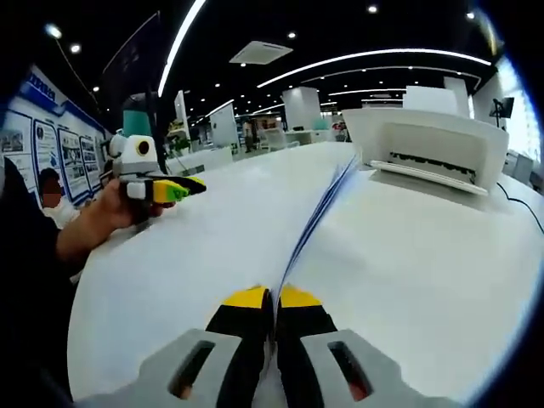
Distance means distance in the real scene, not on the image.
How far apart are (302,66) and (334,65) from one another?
998 millimetres

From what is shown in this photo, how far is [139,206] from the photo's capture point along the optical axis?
0.811ft

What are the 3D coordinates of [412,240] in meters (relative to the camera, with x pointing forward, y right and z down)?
(0.139, 0.146, 0.034)

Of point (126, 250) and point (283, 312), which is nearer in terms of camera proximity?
point (283, 312)

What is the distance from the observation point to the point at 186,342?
46mm

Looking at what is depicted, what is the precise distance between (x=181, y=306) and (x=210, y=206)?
21.3 centimetres

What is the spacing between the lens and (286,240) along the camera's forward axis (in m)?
0.185

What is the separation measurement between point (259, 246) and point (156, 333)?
5.16 inches

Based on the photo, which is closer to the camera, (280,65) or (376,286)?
(376,286)

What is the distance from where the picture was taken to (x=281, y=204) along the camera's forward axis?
0.269 meters

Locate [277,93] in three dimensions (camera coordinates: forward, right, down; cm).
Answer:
(498.4, 21.0, -365.7)

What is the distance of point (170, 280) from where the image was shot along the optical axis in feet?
0.466

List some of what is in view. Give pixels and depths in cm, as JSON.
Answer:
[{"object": "table", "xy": [409, 255], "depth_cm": 12.4}]

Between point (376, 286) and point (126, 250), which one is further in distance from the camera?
point (126, 250)

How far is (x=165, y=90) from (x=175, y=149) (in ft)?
7.117

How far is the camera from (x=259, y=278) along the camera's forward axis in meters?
0.139

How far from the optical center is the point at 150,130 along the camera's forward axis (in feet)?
2.458

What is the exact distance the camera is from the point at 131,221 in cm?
24.6
